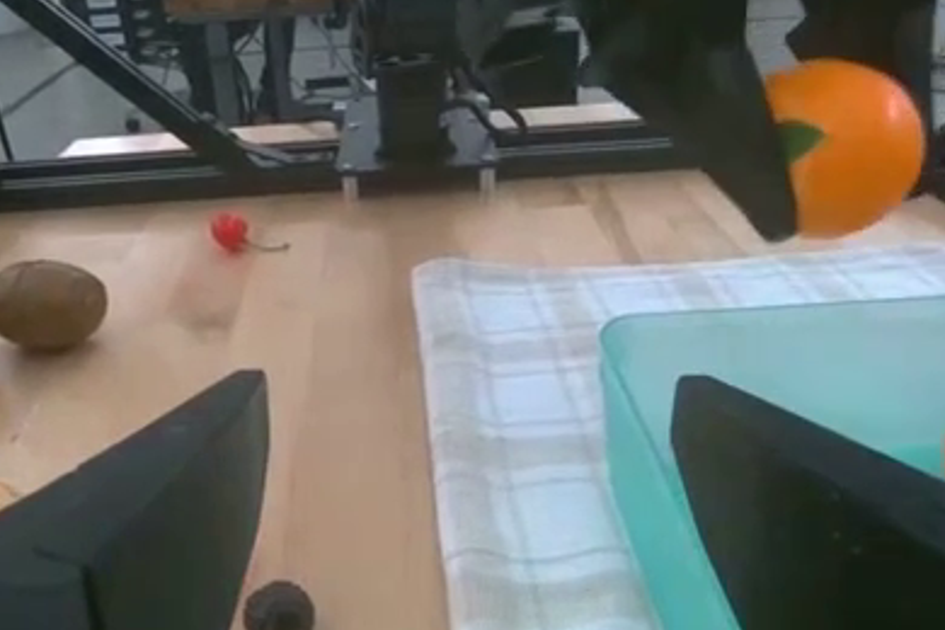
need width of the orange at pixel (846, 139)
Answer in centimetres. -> 3 centimetres.
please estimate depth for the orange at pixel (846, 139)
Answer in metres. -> 0.21 metres.
